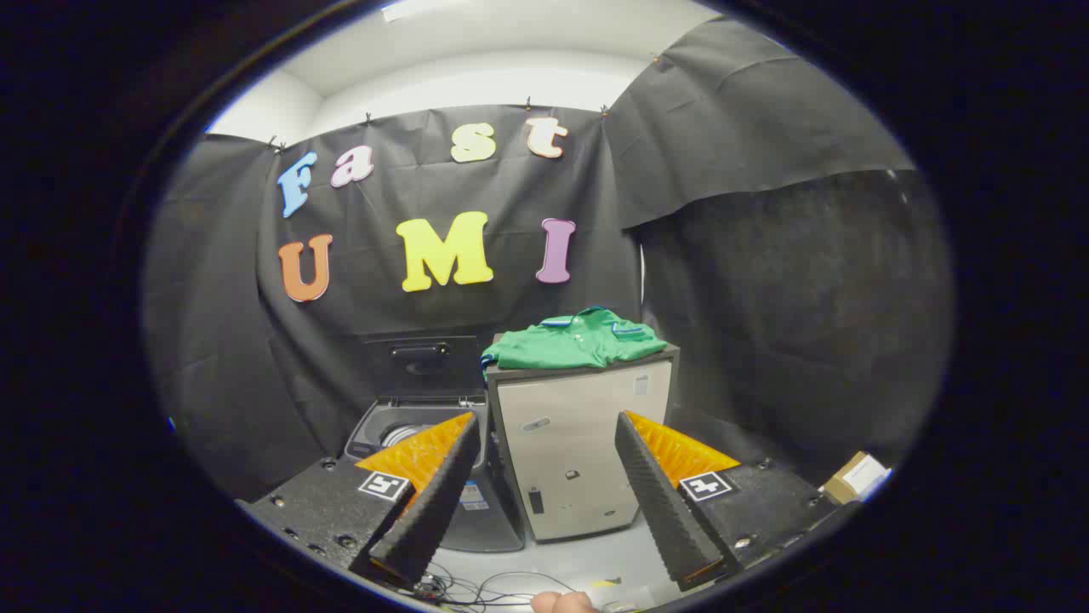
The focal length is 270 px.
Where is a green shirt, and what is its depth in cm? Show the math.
Position in the image: (588, 339)
Endpoints: (500, 339), (655, 336)
Apparent span = √((655 - 500)² + (339 - 336)²) = 155 px
Real span ≈ 33.7 cm
Depth = focal length · real span / apparent span = 270 · 33.7 / 155 = 58.7 cm
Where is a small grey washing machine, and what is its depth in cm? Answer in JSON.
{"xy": [425, 369], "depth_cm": 72.3}
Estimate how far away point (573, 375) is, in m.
0.479
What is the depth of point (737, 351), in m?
0.677
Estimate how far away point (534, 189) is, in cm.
104.3
